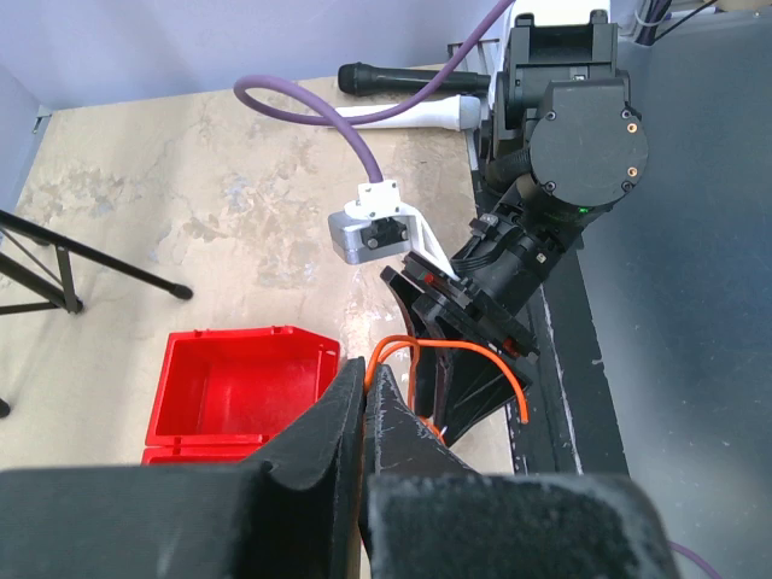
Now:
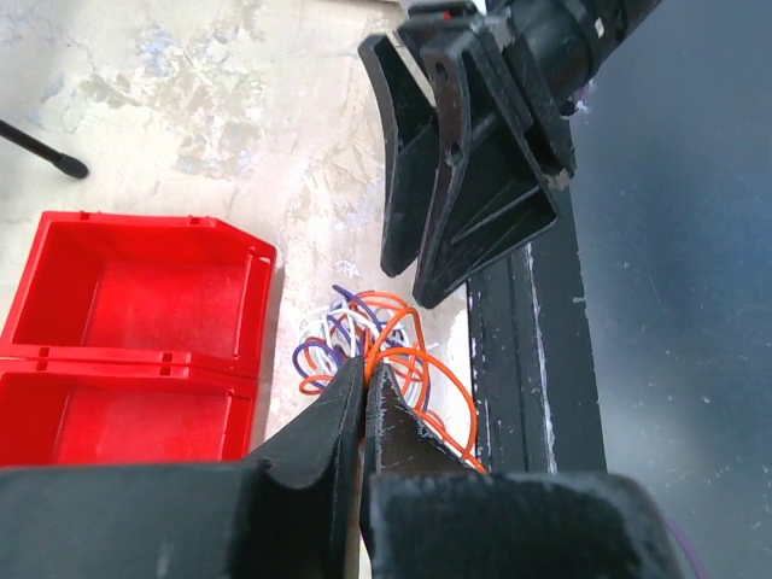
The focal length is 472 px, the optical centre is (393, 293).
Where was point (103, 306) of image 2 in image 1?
[210, 400]
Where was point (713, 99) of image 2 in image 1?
[702, 171]
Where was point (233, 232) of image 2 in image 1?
[306, 334]
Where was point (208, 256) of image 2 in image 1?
[287, 354]
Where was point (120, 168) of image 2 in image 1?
[215, 288]
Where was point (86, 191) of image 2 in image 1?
[192, 309]
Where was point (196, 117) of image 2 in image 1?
[269, 241]
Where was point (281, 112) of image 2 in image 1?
hidden
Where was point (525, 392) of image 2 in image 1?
[557, 447]
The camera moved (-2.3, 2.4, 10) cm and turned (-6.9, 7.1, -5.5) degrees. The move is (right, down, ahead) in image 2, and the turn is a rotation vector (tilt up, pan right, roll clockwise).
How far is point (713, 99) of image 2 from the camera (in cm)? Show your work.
Same point in image 1: (702, 171)
Lens distortion: small
With the camera's turn undone = (702, 171) rotated by (6.9, -7.1, 5.5) degrees = (645, 146)
Parallax in x = 645 - 713 = -68 px
Pixels from centre = 645 - 393 = 252 px
Depth = (focal length * move right - pixels from centre * move ahead) / parallax = (472 * (-2.3) - 252 * 10) / (-68) = (-1085.6 - 2520) / (-68) = -3605.6 / (-68) = 53.0 cm
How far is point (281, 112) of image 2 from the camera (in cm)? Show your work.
Same point in image 1: hidden, so can't triangulate
Depth by eye: about 51.1 cm
